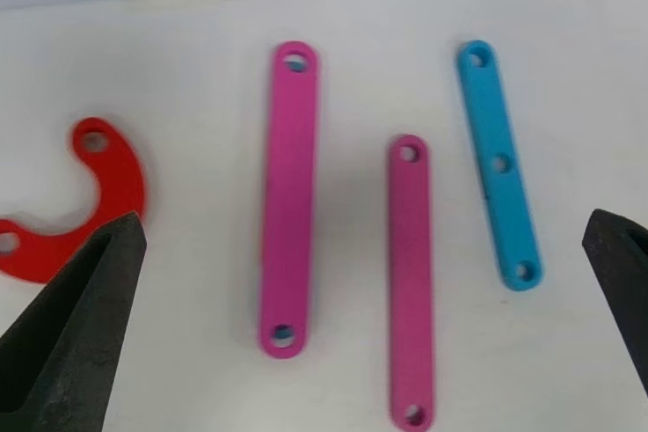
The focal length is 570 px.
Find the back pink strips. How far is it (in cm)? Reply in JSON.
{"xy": [409, 281], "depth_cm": 24.3}
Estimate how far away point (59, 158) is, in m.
0.222
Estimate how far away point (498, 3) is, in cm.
28.4
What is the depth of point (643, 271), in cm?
9.8
